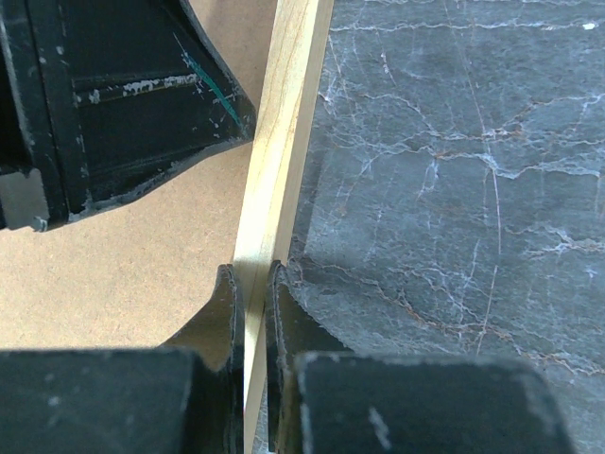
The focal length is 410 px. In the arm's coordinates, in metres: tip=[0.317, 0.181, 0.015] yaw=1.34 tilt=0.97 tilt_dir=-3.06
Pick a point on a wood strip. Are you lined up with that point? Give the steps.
Wood strip: pixel (302, 21)
Spot straight below the gripper: (268, 272)
Offset right in the picture ≈ 0.019 m
Offset up in the picture ≈ 0.086 m
Picture right, in the arm's axes = (cos(yaw), sin(yaw)) = (cos(1.34), sin(1.34)) = (0.229, 0.973)
Picture up, in the arm's axes = (-sin(yaw), cos(yaw)) = (-0.973, 0.229)
Move = offset right × picture right + offset up × picture up = 0.019 × (0.229, 0.973) + 0.086 × (-0.973, 0.229) = (-0.079, 0.038) m
New position = tip + move = (0.317, 0.181) + (-0.079, 0.038) = (0.238, 0.219) m
Length of the move = √((-0.079)² + 0.038²) = 0.088 m
Lined up (within 0.02 m)? 0.088 ≥ 0.02, so no
